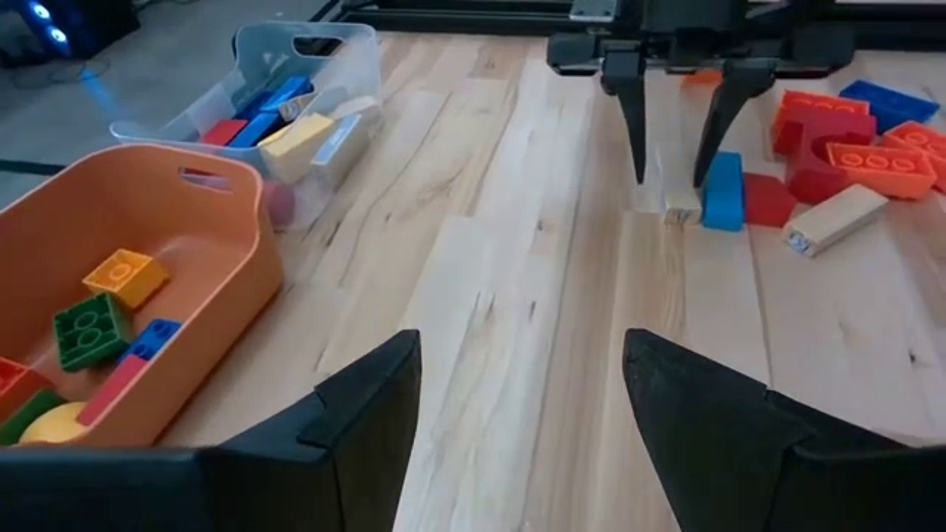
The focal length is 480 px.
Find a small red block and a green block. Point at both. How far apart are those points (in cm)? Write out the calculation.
Small red block: at (770, 200), depth ~ 33.8 cm
Green block: at (93, 324), depth ~ 28.9 cm
Difference in the image plane ~ 45.1 cm
Depth difference = 33.8 - 28.9 = 4.9 cm
Total distance = sqrt(difference in the image plane**2 + depth difference**2) = sqrt(45.1**2 + 4.9**2) = 45.4 cm
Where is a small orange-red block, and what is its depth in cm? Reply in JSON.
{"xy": [892, 170], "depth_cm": 34.1}
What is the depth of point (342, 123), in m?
0.41
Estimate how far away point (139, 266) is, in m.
0.33
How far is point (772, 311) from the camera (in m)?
0.29
